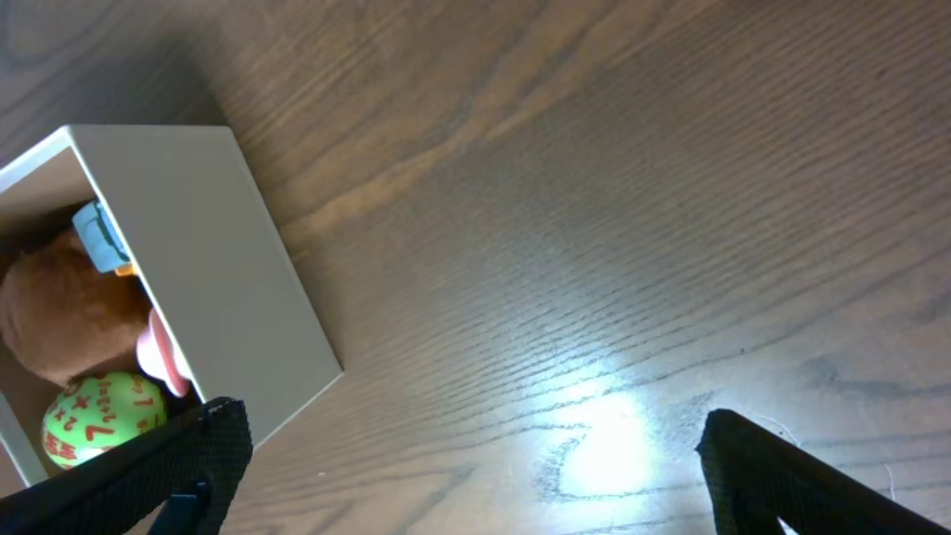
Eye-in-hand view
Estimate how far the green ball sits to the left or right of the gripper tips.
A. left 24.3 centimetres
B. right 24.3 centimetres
A
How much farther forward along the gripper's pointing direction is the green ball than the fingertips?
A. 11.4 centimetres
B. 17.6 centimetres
B
